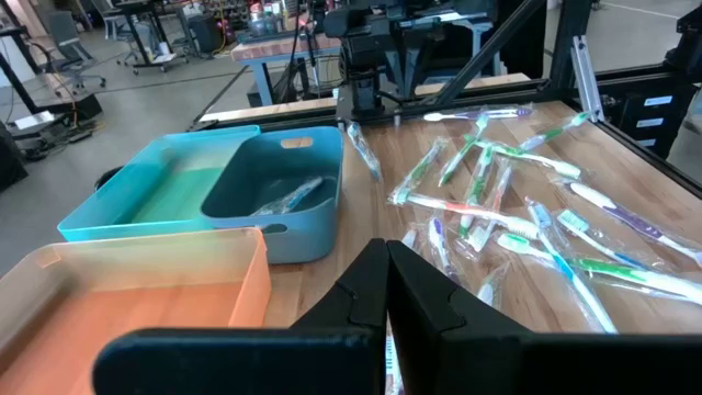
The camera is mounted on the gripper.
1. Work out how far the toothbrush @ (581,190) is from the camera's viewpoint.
Judging by eye, the toothbrush @ (581,190) is 0.424 meters from the camera.
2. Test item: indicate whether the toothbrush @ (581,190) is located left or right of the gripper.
Measured against the claw, the toothbrush @ (581,190) lies right.
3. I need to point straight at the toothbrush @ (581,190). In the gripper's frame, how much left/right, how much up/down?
Aligning the claw with the toothbrush @ (581,190) in the end effector's frame takes 0.264 meters right and 0.078 meters down.
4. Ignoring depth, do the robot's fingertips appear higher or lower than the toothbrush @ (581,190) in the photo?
In the photo, the robot's fingertips appear lower than the toothbrush @ (581,190).
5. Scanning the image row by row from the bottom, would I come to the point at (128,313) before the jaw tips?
Yes.
